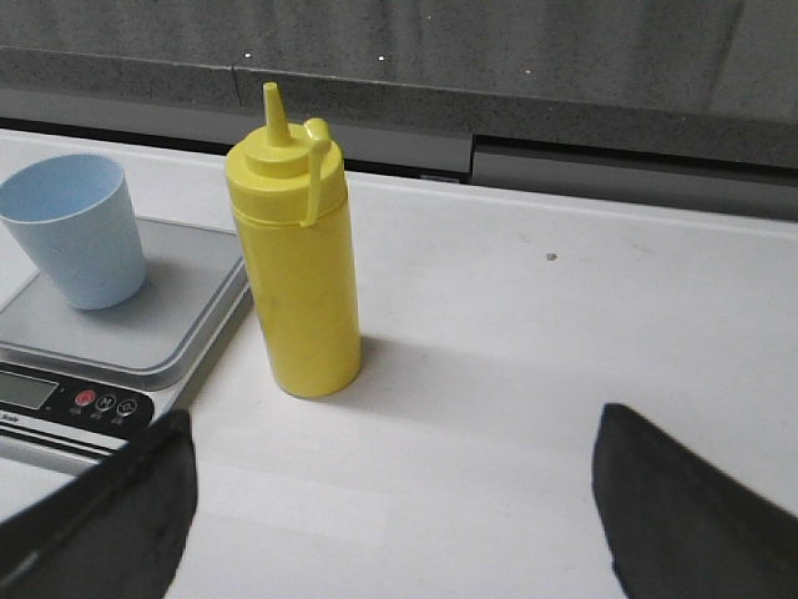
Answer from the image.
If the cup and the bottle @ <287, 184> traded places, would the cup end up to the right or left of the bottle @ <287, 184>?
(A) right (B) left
(A)

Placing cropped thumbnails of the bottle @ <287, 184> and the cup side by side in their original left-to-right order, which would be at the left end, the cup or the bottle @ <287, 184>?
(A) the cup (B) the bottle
(A)

